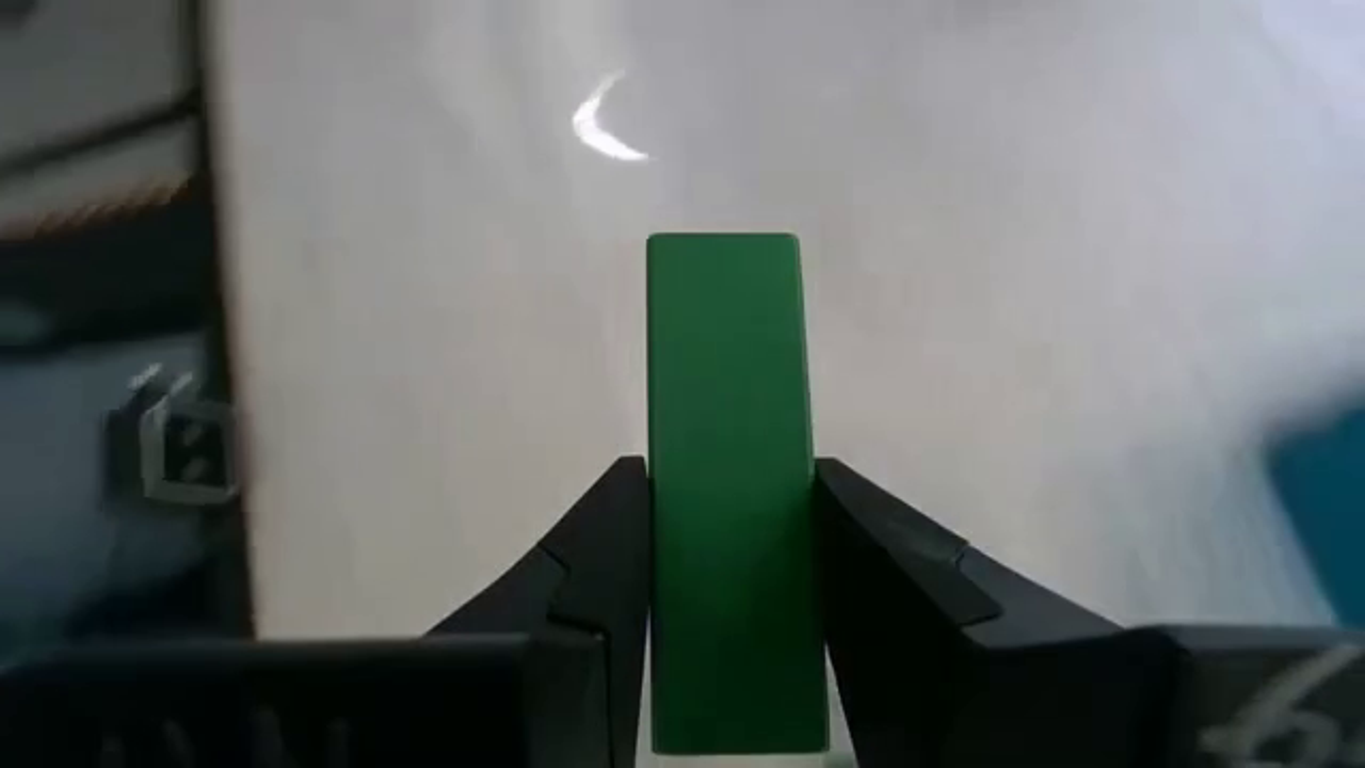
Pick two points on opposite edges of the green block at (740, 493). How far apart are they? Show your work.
True span: about 2.1 cm
Edge pixels: (654, 495), (809, 492)
Apparent span = sqrt((809 - 654)^2 + (495 - 492)^2) = 155 px
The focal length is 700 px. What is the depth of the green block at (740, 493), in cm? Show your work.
Distance from the camera = focal length * true span / apparent span = 700 * 2.1 / 155 = 9.5 cm
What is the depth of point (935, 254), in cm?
31.1
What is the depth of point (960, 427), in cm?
29.3
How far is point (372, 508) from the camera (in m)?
0.322
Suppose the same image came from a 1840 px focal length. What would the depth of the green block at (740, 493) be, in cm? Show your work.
Distance from the camera = focal length * true span / apparent span = 1840 * 2.1 / 155 = 24.9 cm
